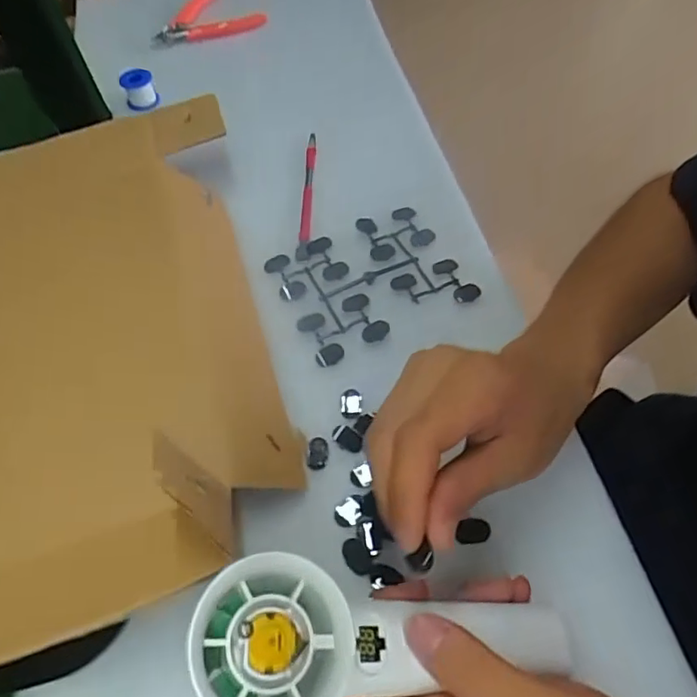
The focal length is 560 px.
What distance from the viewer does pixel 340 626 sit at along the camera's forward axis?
7.98 inches

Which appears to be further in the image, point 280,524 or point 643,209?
point 643,209

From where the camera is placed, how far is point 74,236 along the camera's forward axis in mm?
426

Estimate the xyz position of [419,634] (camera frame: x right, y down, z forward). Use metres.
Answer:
(0.026, 0.107, 0.209)

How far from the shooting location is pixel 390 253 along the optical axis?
409 mm

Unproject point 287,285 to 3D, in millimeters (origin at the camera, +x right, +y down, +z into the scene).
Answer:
(-43, -45, 400)

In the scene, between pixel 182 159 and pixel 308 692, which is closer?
pixel 308 692

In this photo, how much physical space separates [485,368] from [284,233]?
0.353 m

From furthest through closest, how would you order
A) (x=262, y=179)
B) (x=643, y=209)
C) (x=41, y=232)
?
(x=262, y=179), (x=41, y=232), (x=643, y=209)

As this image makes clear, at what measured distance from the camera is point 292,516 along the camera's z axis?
31.3cm

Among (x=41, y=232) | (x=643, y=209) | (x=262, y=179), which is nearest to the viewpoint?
(x=643, y=209)

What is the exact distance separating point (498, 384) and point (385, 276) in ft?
0.631

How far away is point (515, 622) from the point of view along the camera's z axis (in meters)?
0.236

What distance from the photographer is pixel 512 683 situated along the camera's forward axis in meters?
0.193

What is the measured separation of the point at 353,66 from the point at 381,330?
0.876 metres

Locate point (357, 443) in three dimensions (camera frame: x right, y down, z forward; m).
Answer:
(0.006, 0.057, 0.336)

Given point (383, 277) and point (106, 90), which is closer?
point (383, 277)

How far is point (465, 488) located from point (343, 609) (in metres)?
0.065

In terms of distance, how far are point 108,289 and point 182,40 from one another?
0.306 m

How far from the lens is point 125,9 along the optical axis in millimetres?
695

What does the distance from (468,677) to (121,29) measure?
849 millimetres

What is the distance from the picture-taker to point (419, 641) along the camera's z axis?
208 mm

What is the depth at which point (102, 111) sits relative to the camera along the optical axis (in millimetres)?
535
